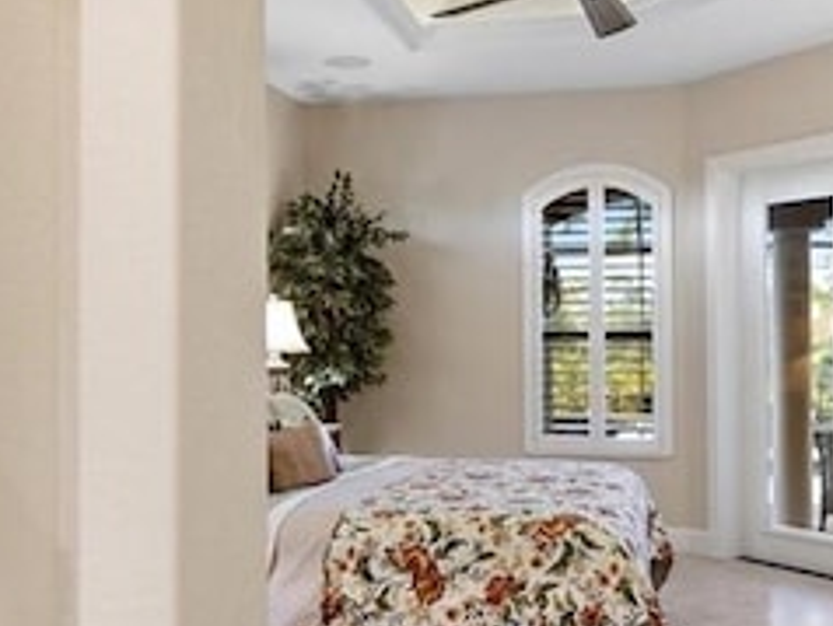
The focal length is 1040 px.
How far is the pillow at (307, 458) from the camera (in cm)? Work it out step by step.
Edges: (268, 458), (338, 458)
Real span ≈ 29.6 cm
Apparent span = 338 - 268 = 70 px
Depth = focal length · real span / apparent span = 1040 · 29.6 / 70 = 439.8 cm
